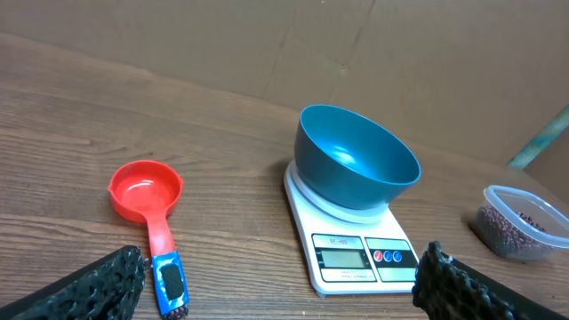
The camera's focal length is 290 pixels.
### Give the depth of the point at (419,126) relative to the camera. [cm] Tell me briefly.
Along the camera's viewing axis, the point at (419,126) is 75 cm out.

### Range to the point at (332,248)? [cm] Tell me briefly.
The camera is separated from the point at (332,248) by 31 cm.

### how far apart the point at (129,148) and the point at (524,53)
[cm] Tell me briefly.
Measured point to point, the point at (129,148) and the point at (524,53) are 86 cm apart.

